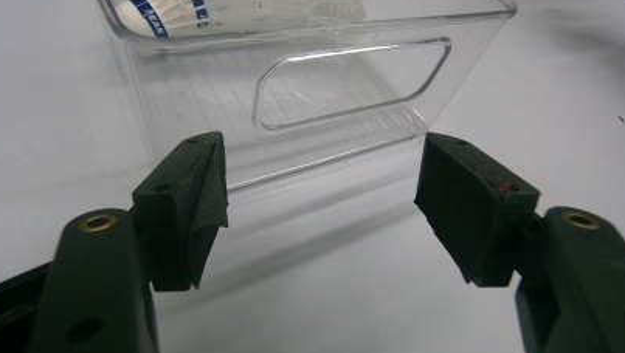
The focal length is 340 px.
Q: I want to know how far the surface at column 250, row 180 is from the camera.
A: approx. 15.8 cm
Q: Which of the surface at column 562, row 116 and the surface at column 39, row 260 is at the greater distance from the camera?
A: the surface at column 562, row 116
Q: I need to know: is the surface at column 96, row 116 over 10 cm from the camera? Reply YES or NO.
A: YES
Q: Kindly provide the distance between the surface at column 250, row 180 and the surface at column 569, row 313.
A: approx. 12.6 cm
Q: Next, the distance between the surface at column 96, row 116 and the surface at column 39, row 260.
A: approx. 7.3 cm
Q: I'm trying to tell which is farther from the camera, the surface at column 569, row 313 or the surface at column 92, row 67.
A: the surface at column 92, row 67
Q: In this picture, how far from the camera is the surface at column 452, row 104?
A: approx. 23.3 cm
